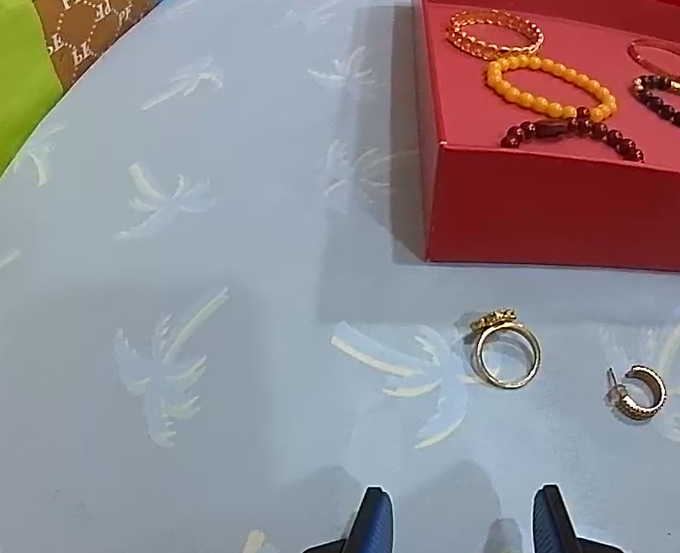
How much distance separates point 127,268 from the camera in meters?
0.191

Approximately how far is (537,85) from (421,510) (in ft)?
0.734

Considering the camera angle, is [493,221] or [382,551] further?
[493,221]

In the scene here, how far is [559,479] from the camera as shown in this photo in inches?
5.31

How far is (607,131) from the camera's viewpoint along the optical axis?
0.750ft

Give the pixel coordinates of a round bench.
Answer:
(124, 457)

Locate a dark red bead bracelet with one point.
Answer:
(571, 127)

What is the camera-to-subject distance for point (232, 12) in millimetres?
336

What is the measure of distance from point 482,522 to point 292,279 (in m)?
0.099

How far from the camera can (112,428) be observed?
0.497ft

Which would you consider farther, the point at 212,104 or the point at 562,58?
the point at 562,58

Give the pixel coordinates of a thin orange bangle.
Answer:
(668, 58)

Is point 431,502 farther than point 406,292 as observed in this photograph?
No

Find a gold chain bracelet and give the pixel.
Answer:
(493, 34)

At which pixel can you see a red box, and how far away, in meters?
(655,227), 0.160 meters

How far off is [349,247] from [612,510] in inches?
4.79

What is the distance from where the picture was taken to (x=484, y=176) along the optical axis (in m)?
0.152

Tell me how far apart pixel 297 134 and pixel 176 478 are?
153 mm

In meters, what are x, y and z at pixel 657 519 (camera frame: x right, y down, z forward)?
(0.088, 0.068, 0.123)

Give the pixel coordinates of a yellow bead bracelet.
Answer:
(549, 82)

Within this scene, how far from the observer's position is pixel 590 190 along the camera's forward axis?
15.1 centimetres

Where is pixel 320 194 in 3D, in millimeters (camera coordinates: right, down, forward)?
(-8, -32, 210)

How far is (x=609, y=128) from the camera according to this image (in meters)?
0.240
